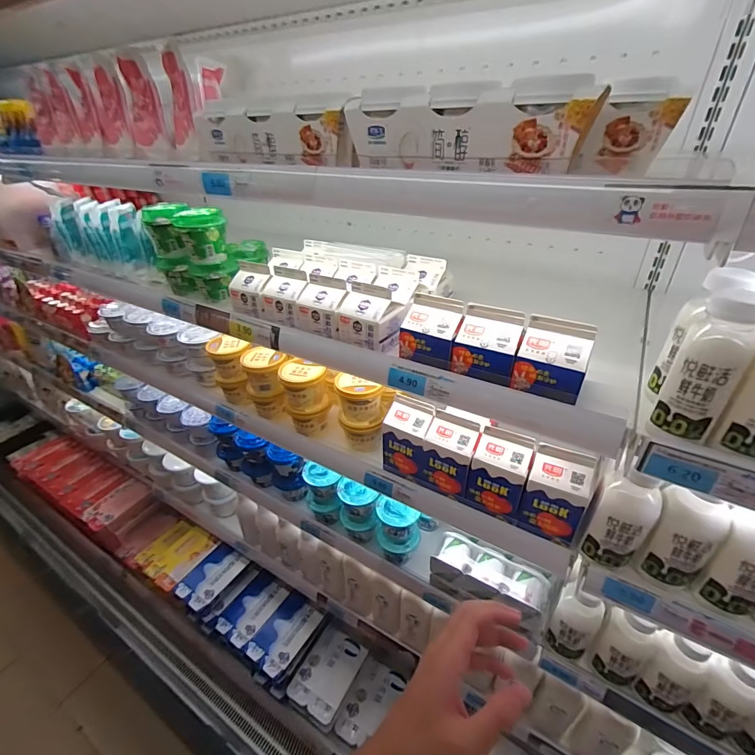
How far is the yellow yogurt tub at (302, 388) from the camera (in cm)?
71.1
